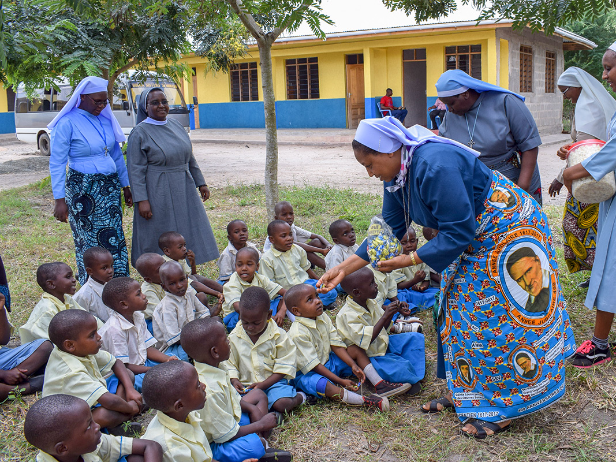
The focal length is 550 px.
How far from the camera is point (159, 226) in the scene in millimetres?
4613

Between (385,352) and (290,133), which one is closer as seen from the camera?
(385,352)

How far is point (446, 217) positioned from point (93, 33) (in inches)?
227

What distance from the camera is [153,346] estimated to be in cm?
361

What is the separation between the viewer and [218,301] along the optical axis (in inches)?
177

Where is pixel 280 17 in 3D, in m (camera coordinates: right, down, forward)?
(-0.24, -1.84, 4.78)

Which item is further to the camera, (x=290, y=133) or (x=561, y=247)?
(x=290, y=133)

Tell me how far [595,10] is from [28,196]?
865 cm

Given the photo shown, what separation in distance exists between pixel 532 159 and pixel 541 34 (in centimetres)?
1550

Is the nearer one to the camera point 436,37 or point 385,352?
point 385,352

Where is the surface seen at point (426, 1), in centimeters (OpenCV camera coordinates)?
(106, -205, 495)

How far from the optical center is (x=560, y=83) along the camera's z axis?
400 cm

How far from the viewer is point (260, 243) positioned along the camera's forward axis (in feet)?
19.7

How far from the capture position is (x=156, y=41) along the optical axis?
6.60 metres

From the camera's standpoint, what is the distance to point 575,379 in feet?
10.3

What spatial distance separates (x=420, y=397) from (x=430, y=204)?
4.10 ft

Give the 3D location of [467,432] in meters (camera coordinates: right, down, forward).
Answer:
(0.78, 0.99, 2.71)

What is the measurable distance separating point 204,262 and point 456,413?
2.69 metres

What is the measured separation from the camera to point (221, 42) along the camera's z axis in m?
16.7

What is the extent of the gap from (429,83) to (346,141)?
347 cm

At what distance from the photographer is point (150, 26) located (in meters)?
6.64

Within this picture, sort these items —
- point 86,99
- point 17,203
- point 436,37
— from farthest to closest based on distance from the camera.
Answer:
1. point 436,37
2. point 17,203
3. point 86,99

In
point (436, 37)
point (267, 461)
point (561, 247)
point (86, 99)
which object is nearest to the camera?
point (267, 461)
